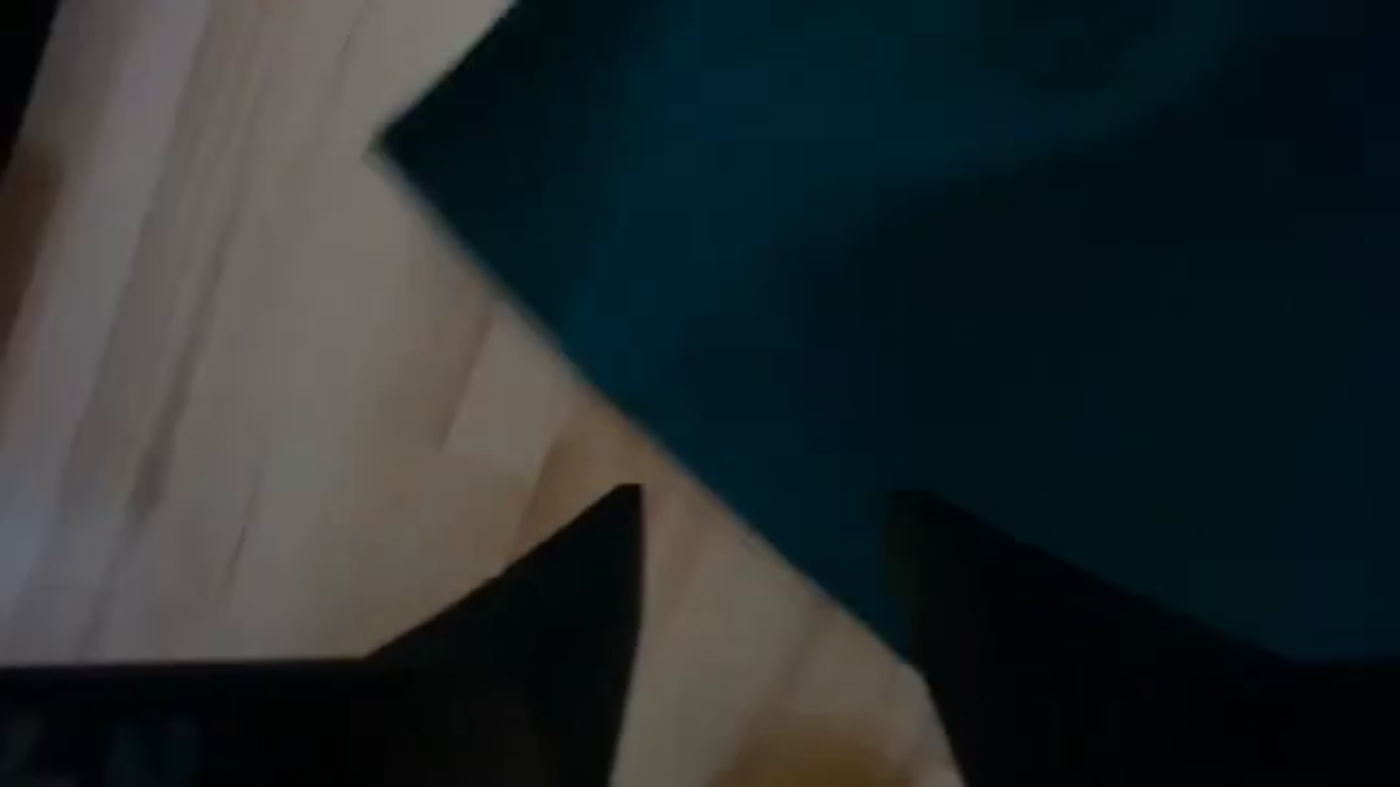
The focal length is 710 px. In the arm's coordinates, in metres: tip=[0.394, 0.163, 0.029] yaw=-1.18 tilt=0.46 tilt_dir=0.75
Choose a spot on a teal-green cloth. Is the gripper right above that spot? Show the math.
Teal-green cloth: at (954, 248)
Going straight down, the gripper lands at: (783, 510)
Offset right in the image ~ 0.033 m
Offset up in the image ~ 0.048 m
Image right, in the arm's axes = (cos(yaw), sin(yaw)) = (cos(-1.18), sin(-1.18)) = (0.381, -0.925)
Image up, in the arm's axes = (-sin(yaw), cos(yaw)) = (0.925, 0.381)
Move = offset right * image right + offset up * image up = 0.033 * (0.381, -0.925) + 0.048 * (0.925, 0.381) = (0.057, -0.012) m
New position = tip + move = (0.394, 0.163) + (0.057, -0.012) = (0.451, 0.151) m
Length of the move = sqrt(0.057**2 + (-0.012)**2) = 0.058 m
Lined up (within 0.02 m)? 0.058 >= 0.02, so no
